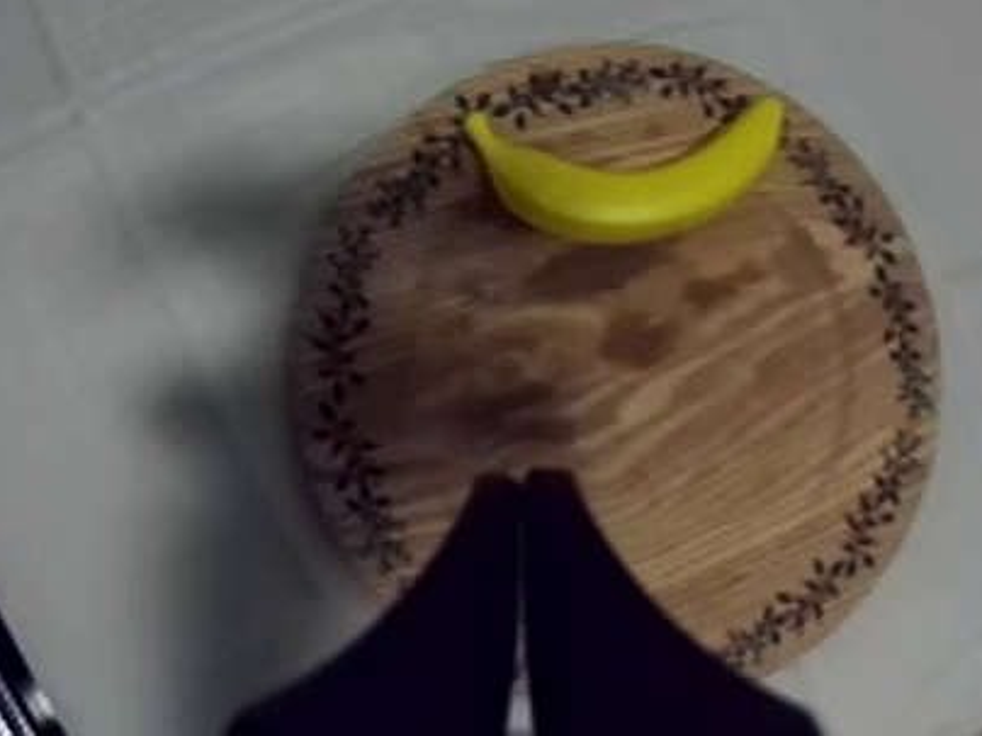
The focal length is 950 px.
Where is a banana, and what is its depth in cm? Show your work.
Position in the image: (591, 205)
Opposite edges: (492, 181), (766, 167)
Apparent span = √((766 − 492)² + (181 − 167)²) = 274 px
Physical span ≈ 12.5 cm
Distance = focal length × physical span / apparent span = 950 × 12.5 / 274 = 43.3 cm
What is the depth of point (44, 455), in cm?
37.1
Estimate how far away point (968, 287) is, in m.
0.475
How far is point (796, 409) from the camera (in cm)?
44.1
